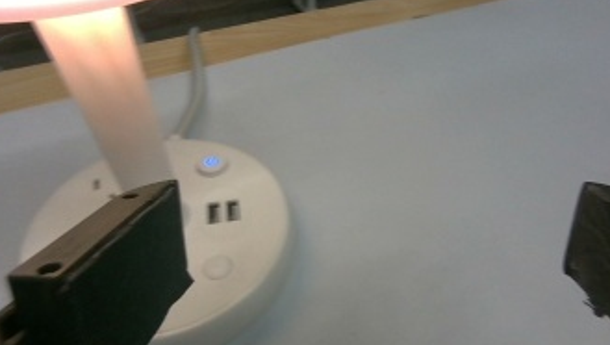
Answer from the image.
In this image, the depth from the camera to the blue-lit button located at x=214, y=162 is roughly 21.5 centimeters.
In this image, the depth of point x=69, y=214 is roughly 19.3 centimeters.
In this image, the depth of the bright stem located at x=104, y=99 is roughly 13.3 centimeters.
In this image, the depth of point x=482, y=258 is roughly 21.1 centimeters.
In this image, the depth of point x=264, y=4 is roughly 175.5 centimeters.
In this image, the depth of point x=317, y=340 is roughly 18.0 centimeters.
